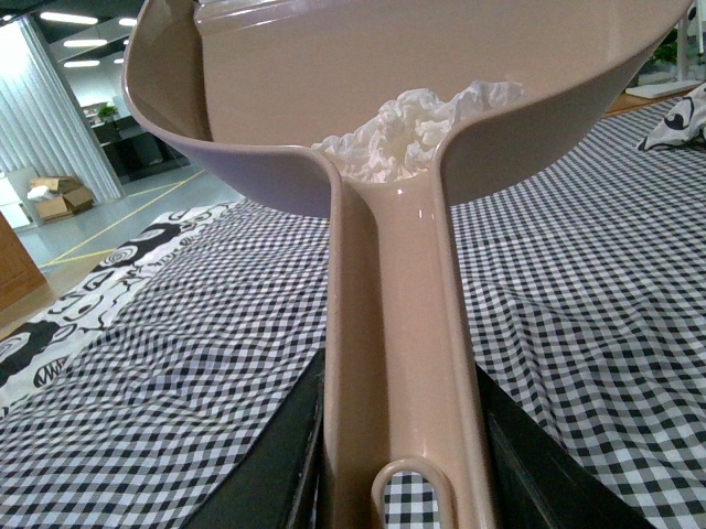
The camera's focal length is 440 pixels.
camera distance the surface at x=691, y=149 minus the surface at x=665, y=290	432 mm
the surface at x=464, y=424 depth estimate	75 mm
viewer distance to the surface at x=627, y=348	511 mm
the surface at x=678, y=175 depth (from camera)	921 mm
distance from the surface at x=665, y=290 to the surface at x=289, y=73	609 mm
farther target (the surface at x=545, y=409, the surface at x=289, y=73)	the surface at x=545, y=409
